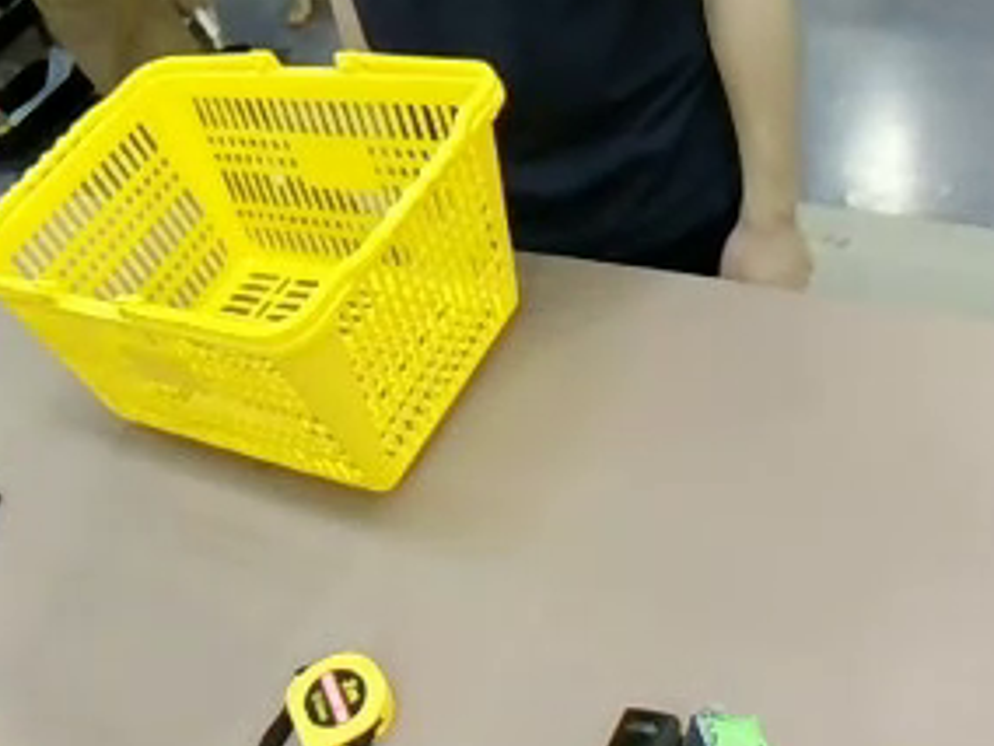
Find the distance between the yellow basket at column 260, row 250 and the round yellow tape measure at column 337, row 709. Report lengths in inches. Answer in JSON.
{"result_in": 18.2}
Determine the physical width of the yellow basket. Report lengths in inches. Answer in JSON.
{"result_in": 14.6}
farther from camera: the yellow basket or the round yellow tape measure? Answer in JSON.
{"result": "yellow basket"}
